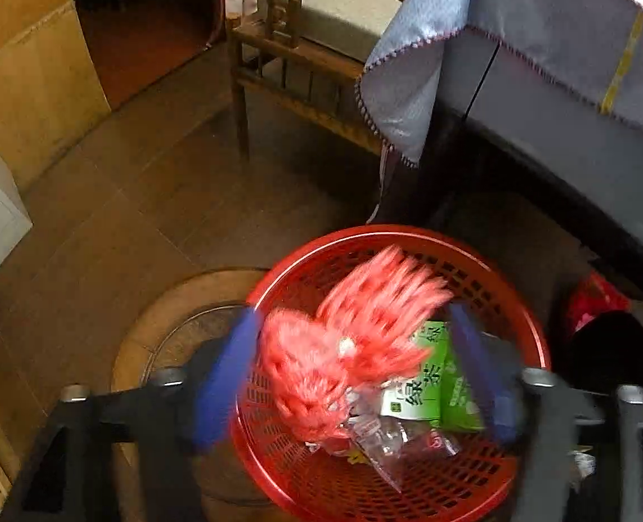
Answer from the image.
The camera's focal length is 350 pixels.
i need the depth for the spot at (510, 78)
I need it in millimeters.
136
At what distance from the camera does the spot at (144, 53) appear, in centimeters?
134.2
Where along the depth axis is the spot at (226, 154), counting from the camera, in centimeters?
97.1
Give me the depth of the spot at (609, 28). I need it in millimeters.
79
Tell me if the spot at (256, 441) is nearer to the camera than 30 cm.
yes
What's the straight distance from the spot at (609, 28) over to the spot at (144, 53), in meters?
1.870
